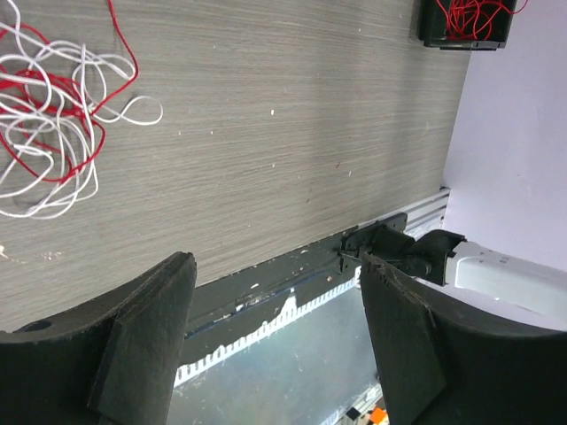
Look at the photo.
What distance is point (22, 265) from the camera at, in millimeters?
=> 267 millimeters.
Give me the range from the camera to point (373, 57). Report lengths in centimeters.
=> 48 centimeters.
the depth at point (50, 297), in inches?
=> 11 inches.
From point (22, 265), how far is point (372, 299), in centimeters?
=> 27 centimeters.
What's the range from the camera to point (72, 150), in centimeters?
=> 24 centimeters.
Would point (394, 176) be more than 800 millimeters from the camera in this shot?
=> No.
